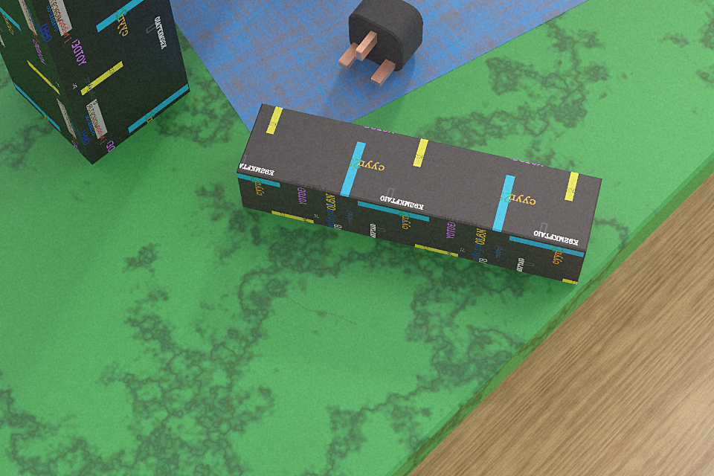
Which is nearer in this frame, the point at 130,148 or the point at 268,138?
the point at 268,138

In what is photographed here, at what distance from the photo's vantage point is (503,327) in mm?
664

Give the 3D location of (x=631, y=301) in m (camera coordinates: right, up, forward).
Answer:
(0.336, -0.078, 1.582)

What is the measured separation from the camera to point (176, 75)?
71.7cm

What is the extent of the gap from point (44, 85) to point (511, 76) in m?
0.259

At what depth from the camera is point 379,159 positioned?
2.194 feet

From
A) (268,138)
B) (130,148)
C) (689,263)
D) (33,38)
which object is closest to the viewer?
(33,38)

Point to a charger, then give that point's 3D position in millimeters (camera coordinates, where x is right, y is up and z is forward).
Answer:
[383,36], at (15, 112, 717)

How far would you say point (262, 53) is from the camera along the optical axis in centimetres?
75.0

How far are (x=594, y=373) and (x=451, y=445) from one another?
0.637 ft

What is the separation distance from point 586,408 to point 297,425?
0.931 m

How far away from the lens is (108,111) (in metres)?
0.693

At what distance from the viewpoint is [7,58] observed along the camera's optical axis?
705mm

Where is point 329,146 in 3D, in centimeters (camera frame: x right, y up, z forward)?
(-1.4, 4.8, 67.3)

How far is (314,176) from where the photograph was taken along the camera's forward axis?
665 mm

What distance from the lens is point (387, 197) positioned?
0.658 meters

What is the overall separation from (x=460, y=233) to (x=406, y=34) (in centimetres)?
12.6

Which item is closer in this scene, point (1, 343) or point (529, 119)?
point (1, 343)
